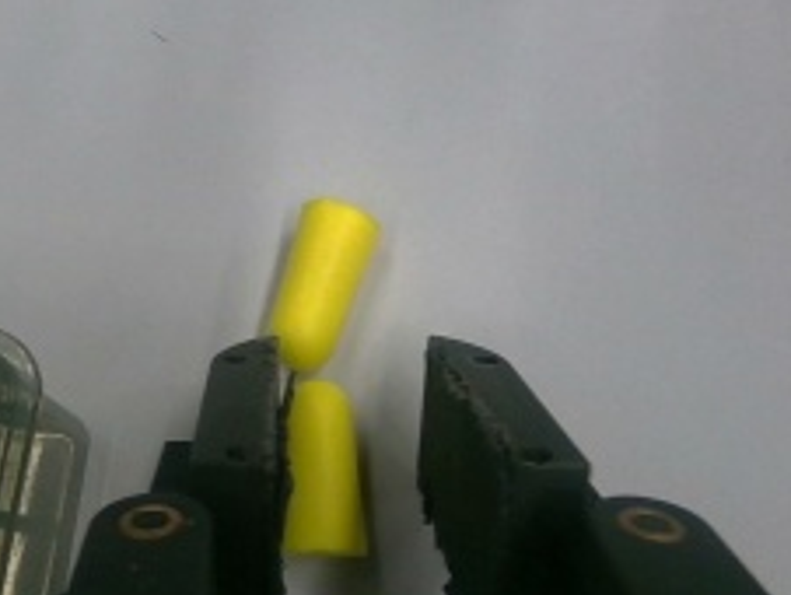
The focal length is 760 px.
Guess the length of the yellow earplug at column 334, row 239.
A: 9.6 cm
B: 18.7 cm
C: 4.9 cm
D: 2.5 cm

D

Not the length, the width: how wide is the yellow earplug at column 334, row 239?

1.0 cm

